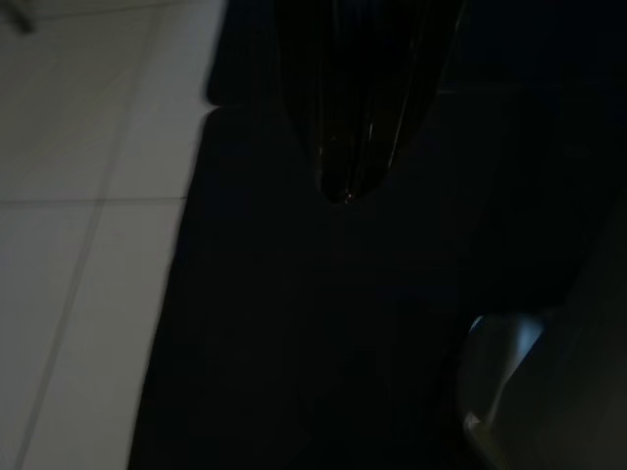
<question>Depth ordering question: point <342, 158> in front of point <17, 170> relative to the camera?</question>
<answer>yep</answer>
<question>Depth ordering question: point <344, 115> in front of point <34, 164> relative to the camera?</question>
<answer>yep</answer>
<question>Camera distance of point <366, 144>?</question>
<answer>roughly 0.077 m</answer>
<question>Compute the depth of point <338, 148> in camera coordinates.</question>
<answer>roughly 0.078 m</answer>
